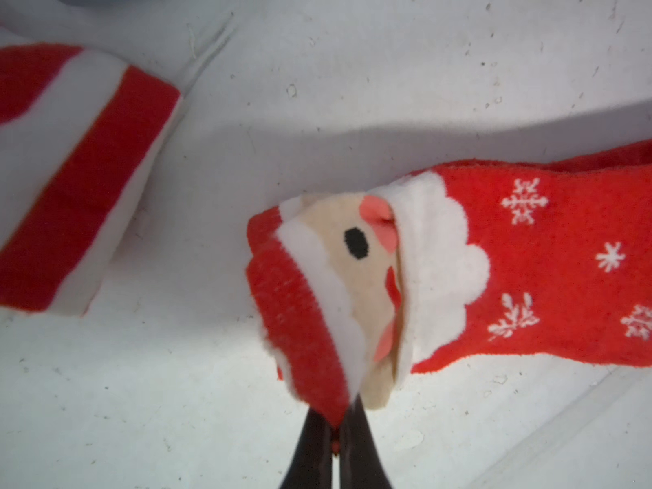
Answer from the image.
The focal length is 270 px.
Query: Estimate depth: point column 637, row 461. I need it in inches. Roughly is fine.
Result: I'd say 6 in.
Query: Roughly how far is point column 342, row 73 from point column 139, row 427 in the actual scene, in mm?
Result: It's about 172 mm.
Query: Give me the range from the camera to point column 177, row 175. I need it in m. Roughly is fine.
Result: Close to 0.11 m.
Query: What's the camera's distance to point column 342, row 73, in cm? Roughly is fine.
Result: Estimated at 10 cm.
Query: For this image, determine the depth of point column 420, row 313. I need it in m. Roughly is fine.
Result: I'd estimate 0.11 m.
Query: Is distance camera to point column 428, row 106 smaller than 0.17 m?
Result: yes
